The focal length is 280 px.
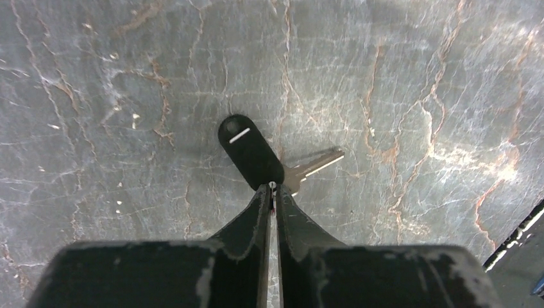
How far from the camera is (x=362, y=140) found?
0.169m

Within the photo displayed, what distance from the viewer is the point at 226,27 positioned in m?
0.134

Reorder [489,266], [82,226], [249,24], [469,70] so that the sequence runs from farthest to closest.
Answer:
1. [489,266]
2. [82,226]
3. [469,70]
4. [249,24]

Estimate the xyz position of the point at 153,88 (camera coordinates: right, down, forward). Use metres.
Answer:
(-0.064, -0.035, 0.143)

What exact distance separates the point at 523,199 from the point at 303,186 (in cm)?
16.8

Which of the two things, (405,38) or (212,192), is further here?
(212,192)

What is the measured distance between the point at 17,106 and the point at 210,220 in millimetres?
121

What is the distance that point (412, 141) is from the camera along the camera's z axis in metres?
0.172

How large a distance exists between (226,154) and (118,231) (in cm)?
9.4

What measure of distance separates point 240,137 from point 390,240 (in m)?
0.142

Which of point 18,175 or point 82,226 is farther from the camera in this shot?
point 82,226

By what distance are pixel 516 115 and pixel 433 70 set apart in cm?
6.8

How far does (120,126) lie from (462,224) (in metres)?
0.245

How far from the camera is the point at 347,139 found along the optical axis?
0.550ft

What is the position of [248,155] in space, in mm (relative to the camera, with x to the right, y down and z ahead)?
(-16, 0, 161)

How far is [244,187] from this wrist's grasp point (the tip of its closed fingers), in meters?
0.033

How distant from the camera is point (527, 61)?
0.155 m

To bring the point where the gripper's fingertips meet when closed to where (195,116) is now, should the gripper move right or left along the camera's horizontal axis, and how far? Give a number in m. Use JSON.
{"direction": "left", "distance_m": 0.042}

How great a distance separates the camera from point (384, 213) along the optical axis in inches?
7.79

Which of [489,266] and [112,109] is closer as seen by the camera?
[112,109]

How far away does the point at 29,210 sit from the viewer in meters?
0.170

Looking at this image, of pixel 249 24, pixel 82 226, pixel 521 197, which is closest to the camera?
pixel 249 24

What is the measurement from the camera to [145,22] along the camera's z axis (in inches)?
5.10

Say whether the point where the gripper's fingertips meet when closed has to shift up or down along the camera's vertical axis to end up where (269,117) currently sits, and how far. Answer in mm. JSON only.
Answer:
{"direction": "up", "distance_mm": 40}

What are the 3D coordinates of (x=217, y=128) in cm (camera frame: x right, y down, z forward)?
(-3.3, -1.5, 15.7)

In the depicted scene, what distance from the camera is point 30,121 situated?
0.146 meters

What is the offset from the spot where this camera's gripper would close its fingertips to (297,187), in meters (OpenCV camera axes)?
(0.016, 0.002, 0.030)
